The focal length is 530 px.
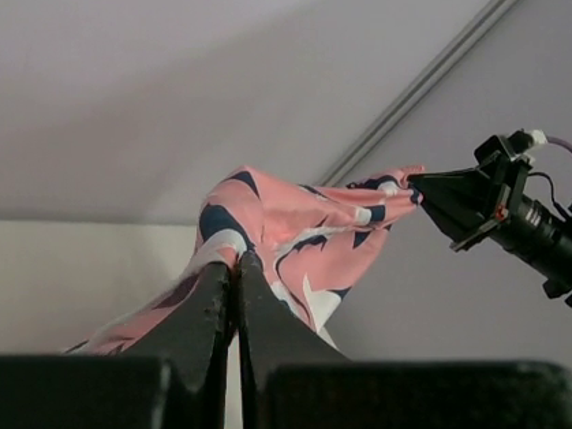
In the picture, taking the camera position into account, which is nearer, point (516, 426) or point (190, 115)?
point (516, 426)

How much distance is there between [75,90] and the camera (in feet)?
2.01

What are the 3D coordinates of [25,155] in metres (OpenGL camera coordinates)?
(-0.335, 0.076, -0.654)

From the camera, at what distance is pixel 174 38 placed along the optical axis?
0.62 m

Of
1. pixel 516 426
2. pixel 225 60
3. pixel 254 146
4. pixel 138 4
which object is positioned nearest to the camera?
pixel 516 426

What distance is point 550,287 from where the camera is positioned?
57.0cm

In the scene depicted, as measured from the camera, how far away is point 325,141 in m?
1.02

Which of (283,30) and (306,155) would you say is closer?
(283,30)

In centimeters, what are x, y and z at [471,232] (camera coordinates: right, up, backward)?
(18.1, -1.8, -54.3)

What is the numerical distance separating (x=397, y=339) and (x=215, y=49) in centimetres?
65.8

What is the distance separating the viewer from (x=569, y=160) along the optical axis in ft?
2.87

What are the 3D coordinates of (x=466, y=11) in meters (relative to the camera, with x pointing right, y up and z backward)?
(0.299, 0.338, -0.903)

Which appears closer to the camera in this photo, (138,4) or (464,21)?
(138,4)

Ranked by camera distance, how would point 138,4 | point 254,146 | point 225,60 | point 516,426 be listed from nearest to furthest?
point 516,426, point 138,4, point 225,60, point 254,146

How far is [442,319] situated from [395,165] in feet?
0.98

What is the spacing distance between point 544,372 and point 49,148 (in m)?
0.72

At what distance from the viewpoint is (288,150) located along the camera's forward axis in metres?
0.98

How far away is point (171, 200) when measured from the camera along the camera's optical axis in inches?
35.95

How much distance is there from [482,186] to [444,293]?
1.575 ft

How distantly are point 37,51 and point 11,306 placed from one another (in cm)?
31.7

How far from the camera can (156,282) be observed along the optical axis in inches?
33.36

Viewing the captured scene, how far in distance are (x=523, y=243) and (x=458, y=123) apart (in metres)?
0.48

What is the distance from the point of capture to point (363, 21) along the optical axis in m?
0.79
